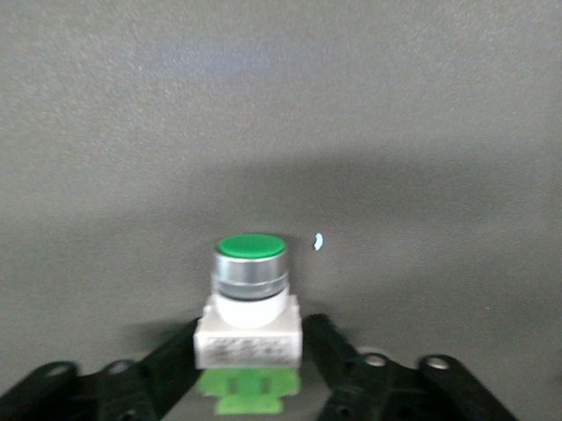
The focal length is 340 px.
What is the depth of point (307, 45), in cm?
12.4
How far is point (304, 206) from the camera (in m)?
0.138
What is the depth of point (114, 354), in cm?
15.1
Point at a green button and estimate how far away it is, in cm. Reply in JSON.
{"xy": [242, 246], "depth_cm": 12.4}
